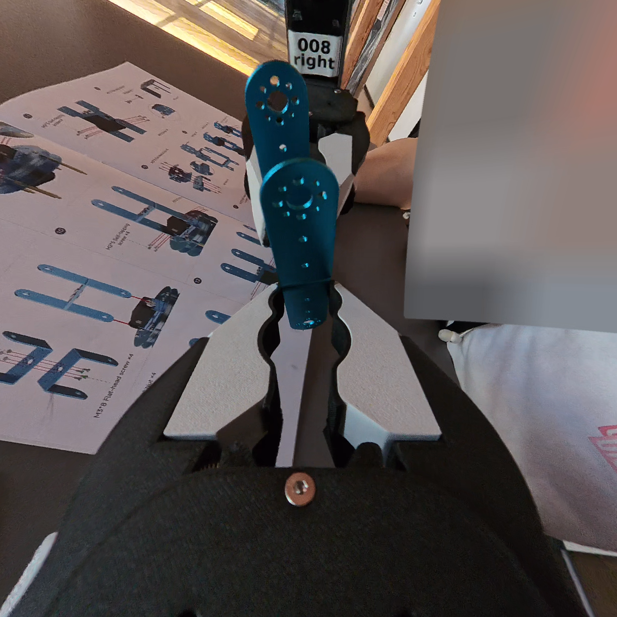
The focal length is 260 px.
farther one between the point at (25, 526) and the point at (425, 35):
The point at (425, 35).
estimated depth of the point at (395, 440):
6.3 centimeters.
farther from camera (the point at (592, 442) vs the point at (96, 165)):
The point at (96, 165).
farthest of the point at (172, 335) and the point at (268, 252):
The point at (268, 252).
